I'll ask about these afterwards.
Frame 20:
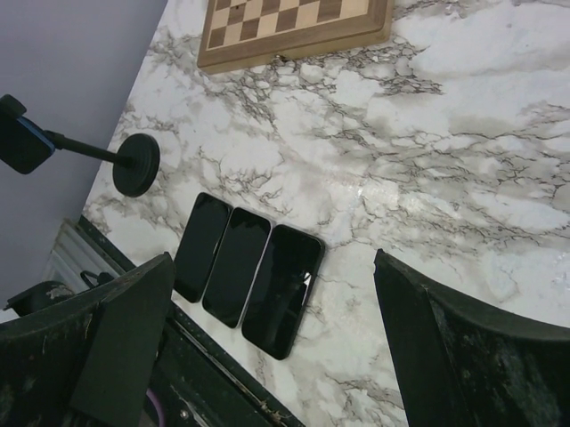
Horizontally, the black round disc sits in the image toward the left.
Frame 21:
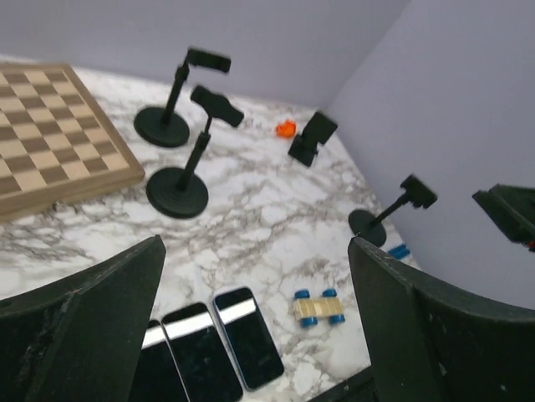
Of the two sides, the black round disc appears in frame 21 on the left.
